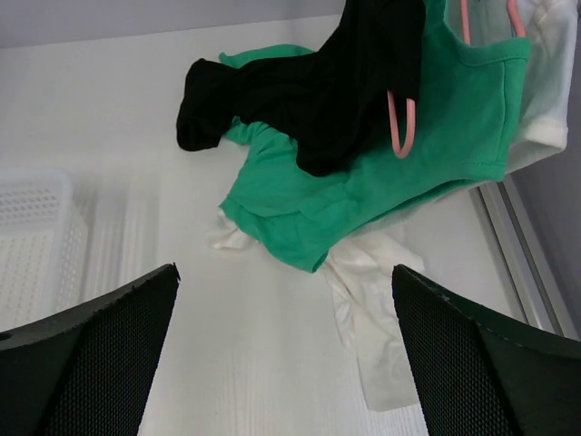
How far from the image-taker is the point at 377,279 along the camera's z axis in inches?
16.34

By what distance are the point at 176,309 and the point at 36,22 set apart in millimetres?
592

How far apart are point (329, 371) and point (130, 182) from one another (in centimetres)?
39.4

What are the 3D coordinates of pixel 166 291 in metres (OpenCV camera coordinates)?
(-0.048, 0.027, 0.137)

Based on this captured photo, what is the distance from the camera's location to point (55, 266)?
0.380m

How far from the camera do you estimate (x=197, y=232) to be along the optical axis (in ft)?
1.632

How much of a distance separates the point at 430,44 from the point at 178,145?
16.20 inches

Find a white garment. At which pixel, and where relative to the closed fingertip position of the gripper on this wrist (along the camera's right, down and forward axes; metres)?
(372,310), offset (0.099, 0.083, 0.263)

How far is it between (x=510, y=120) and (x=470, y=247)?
33.2 centimetres

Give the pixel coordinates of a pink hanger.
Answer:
(409, 125)

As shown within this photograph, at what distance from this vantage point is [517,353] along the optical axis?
0.069m

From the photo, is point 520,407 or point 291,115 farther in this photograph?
point 291,115

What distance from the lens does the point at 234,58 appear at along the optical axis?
0.617m

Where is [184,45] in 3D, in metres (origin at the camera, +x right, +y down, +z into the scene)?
(-0.194, -0.321, 0.648)

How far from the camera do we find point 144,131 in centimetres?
57.7

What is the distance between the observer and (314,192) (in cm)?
41.5

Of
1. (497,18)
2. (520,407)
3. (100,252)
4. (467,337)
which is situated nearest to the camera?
(520,407)

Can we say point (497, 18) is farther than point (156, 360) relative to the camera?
Yes

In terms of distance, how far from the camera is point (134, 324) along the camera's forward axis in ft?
0.360
